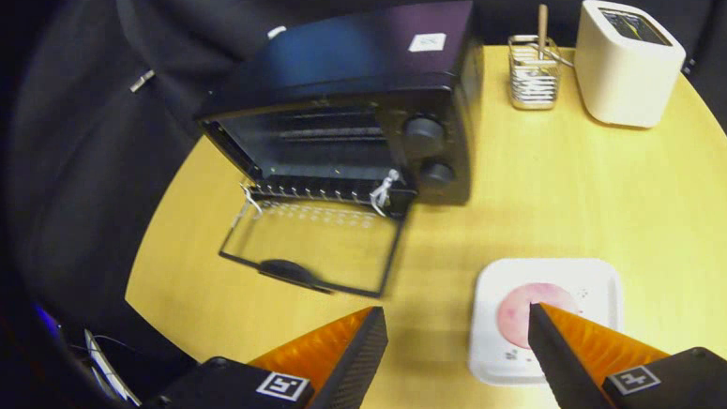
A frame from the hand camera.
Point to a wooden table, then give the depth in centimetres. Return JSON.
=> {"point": [563, 210], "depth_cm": 30.7}
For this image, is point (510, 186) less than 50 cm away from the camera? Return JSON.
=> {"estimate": true}
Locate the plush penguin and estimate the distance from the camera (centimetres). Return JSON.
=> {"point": null, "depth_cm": null}
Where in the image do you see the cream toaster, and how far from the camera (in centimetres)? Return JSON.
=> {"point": [626, 66], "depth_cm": 23.9}
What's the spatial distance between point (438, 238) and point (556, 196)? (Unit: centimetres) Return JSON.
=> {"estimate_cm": 15.9}
